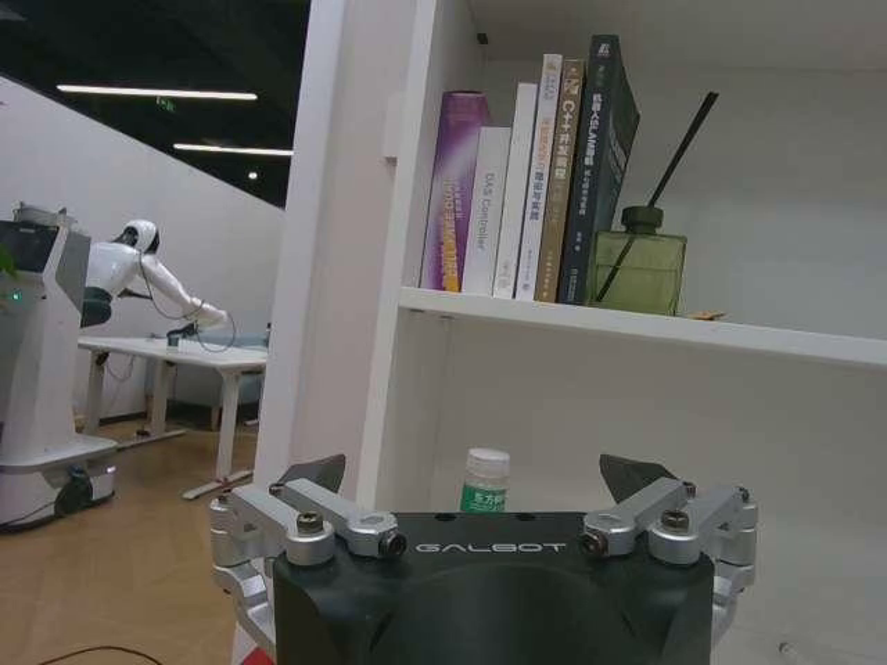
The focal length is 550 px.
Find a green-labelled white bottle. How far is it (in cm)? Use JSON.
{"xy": [485, 481], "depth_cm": 49.3}
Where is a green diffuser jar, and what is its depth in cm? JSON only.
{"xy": [636, 261], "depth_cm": 55.2}
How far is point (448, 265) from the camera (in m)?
0.542
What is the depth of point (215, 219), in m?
4.970
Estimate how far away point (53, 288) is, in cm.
224.0
